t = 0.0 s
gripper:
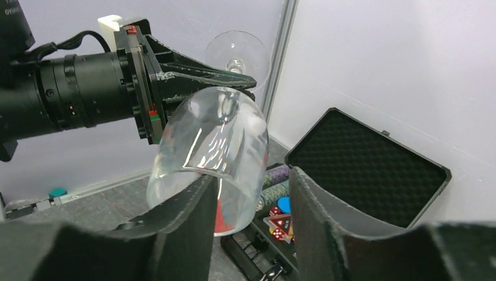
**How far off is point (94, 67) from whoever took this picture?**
0.215 m

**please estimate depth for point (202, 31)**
0.680 m

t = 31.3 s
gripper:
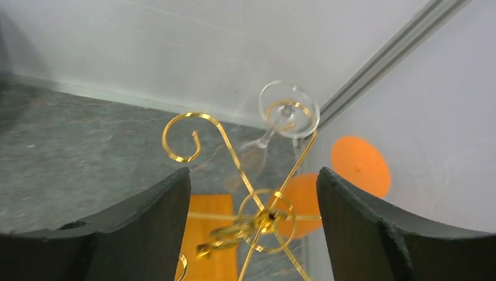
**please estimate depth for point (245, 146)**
0.655 m

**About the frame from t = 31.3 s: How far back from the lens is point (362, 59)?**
0.516 m

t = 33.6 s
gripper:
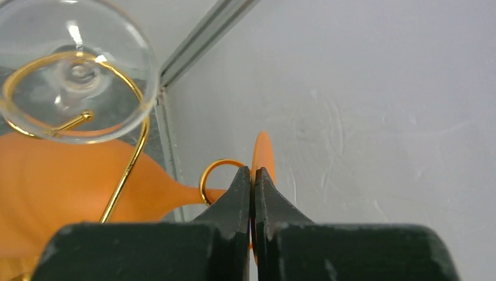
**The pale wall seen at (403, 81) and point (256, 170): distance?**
0.189 m

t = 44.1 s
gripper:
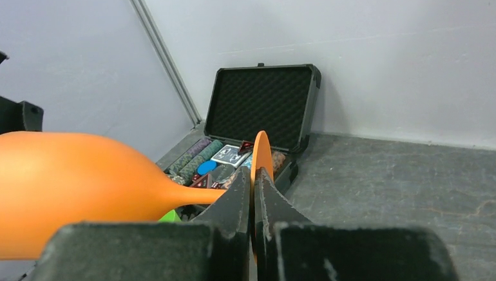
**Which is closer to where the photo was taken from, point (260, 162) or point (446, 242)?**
point (260, 162)

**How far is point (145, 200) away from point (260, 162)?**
0.068 m

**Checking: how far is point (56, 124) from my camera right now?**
0.765 m

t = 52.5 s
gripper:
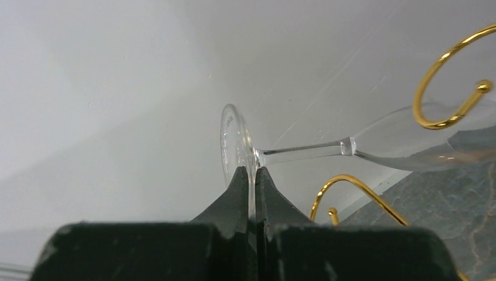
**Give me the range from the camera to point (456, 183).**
0.418 m

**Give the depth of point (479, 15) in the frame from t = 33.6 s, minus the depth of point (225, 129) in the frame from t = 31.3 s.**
-0.452 m

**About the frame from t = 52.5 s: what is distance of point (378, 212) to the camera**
0.525 m

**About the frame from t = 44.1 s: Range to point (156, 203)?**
0.160 m

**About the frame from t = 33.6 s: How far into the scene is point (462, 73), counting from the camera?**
0.215 m

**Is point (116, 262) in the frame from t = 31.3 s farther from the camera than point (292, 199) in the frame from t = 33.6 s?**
no

